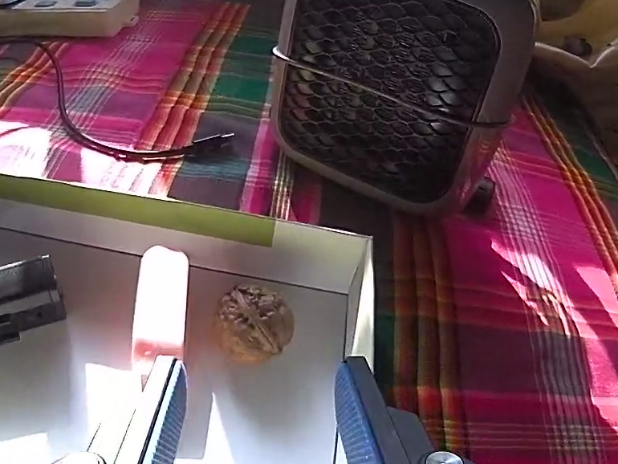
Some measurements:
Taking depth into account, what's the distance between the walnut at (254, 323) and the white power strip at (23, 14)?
Looks like 36.5cm.
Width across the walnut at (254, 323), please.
I'd estimate 2.8cm.
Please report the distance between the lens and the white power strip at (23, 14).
Around 36.6cm.
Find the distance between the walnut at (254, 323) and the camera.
The camera is 16.9cm from the walnut at (254, 323).
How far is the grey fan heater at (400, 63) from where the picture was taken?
The depth is 19.7cm.
